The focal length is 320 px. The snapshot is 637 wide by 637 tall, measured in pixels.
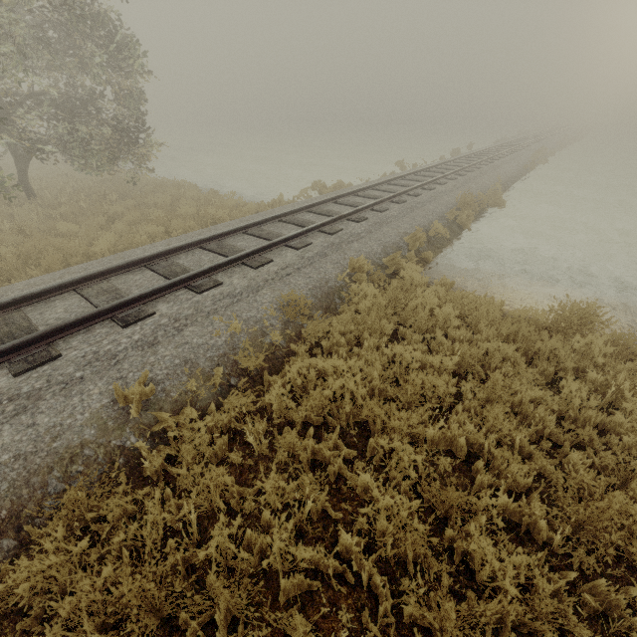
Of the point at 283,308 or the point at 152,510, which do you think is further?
the point at 283,308

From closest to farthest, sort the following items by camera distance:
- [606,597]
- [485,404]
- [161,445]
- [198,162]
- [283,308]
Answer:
[606,597]
[161,445]
[485,404]
[283,308]
[198,162]

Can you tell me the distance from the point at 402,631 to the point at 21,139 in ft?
48.7

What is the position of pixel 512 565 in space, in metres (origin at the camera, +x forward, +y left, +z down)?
(2.79, -1.69, 2.16)

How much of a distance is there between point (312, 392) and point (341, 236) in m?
5.58

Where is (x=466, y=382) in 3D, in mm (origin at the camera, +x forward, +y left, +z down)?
(4922, -2284, 992)

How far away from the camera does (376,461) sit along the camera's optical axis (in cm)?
381

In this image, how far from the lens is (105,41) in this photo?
33.8 ft

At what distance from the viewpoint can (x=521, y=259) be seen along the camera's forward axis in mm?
9508

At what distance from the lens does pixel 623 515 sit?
2832 millimetres

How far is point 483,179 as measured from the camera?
16.1 m

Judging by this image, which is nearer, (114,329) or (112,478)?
(112,478)

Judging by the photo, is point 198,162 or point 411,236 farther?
point 198,162

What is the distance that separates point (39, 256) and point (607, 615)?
11.8 metres

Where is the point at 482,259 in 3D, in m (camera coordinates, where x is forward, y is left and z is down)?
(9.41, -4.84, -1.75)

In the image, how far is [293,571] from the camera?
3.01 m

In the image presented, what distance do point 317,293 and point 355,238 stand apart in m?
3.08

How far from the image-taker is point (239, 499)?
3.57 meters

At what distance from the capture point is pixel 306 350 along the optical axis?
5.50 metres

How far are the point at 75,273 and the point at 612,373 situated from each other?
10.3m

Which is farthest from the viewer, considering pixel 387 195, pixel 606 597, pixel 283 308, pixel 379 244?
pixel 387 195

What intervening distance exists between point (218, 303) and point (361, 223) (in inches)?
217

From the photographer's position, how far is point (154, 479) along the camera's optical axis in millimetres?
3674
